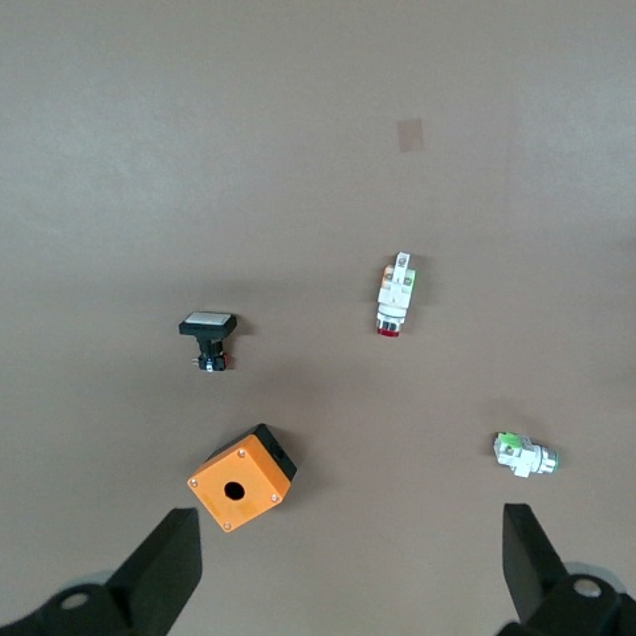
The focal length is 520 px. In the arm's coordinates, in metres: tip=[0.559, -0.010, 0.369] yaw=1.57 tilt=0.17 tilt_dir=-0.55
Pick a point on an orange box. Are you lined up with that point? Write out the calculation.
Orange box: at (245, 477)
Where the gripper would land: (410, 298)
Gap right in the image ≈ -0.166 m
Gap up in the image ≈ -0.174 m
Image right, in the arm's axes = (cos(yaw), sin(yaw)) = (cos(1.57), sin(1.57)) = (0.001, 1.000)
Image up, in the arm's axes = (-sin(yaw), cos(yaw)) = (-1.000, 0.001)
Move = gap right × image right + gap up × image up = -0.166 × (0.001, 1.000) + (-0.174) × (-1.000, 0.001) = (0.174, -0.166) m
Goal = tip + move = (0.559, -0.010) + (0.174, -0.166) = (0.733, -0.176) m
Distance to move = √(0.174² + (-0.166)²) = 0.240 m
Lined up (within 0.02 m)? 0.240 ≥ 0.02, so no
